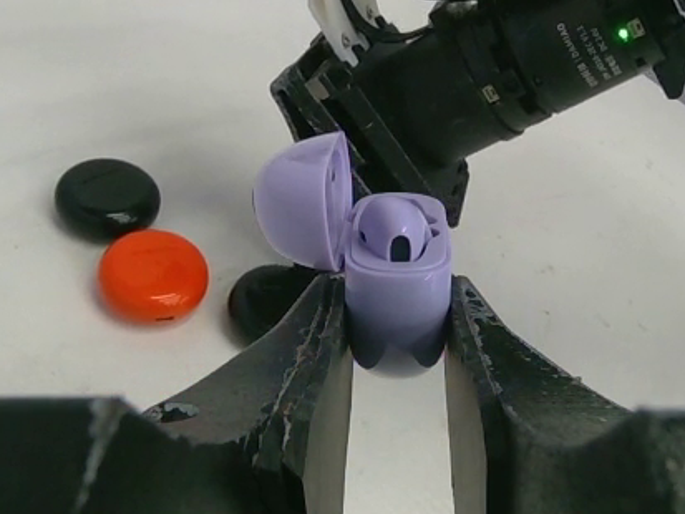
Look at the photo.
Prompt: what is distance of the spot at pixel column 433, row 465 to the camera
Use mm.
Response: 302 millimetres

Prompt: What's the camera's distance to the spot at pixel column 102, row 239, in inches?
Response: 12.8 inches

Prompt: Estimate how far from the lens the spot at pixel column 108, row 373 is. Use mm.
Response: 287 millimetres

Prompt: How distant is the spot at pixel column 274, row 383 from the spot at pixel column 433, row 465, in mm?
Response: 234 millimetres

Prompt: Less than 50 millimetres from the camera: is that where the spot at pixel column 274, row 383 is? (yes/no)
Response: no

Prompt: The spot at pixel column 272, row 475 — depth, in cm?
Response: 6.4 centimetres

